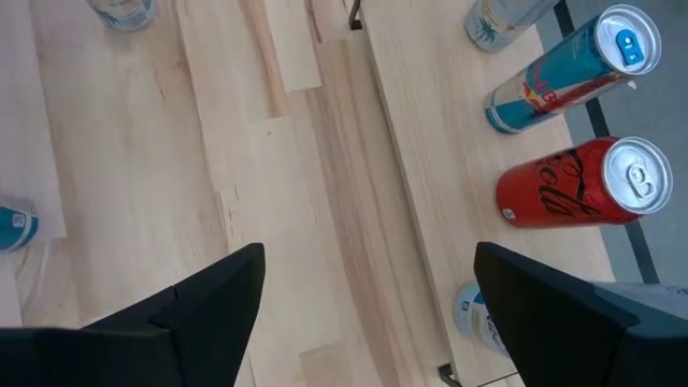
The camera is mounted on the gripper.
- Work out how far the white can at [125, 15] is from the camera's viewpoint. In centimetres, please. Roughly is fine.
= 34
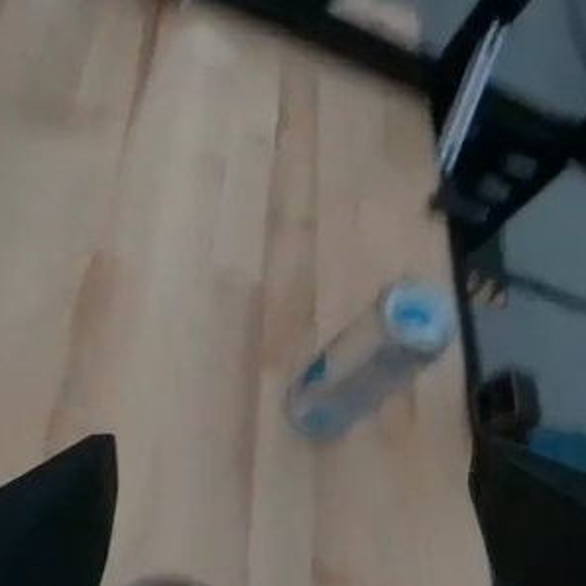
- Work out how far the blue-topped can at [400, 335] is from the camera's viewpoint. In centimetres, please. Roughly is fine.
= 37
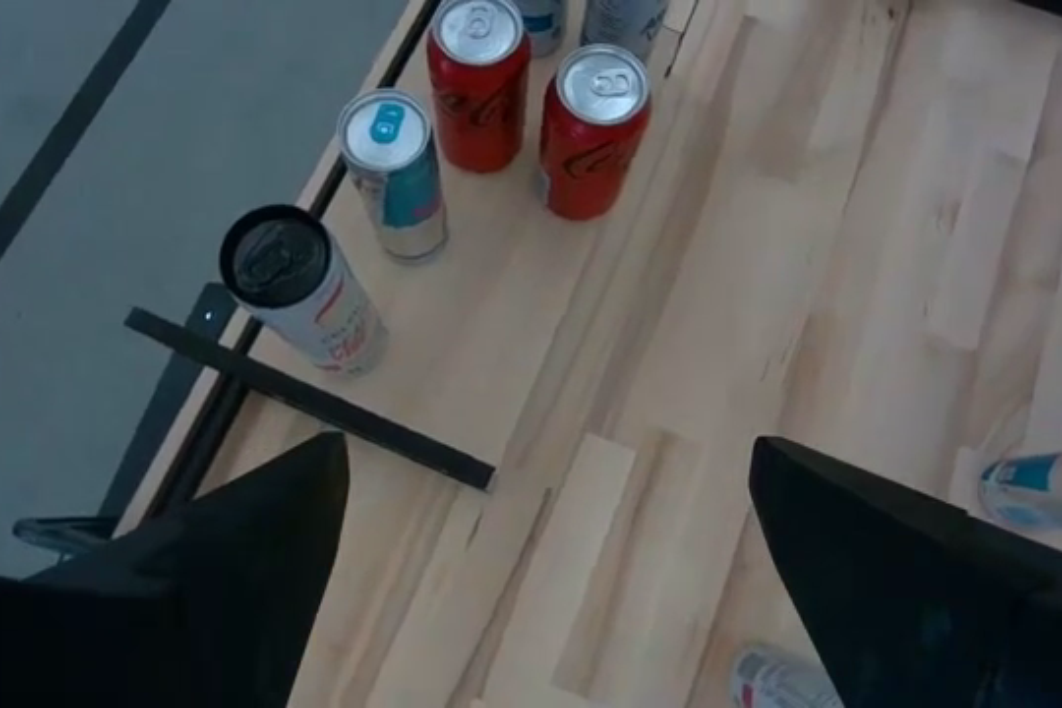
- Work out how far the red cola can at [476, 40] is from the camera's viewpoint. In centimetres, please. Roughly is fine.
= 38
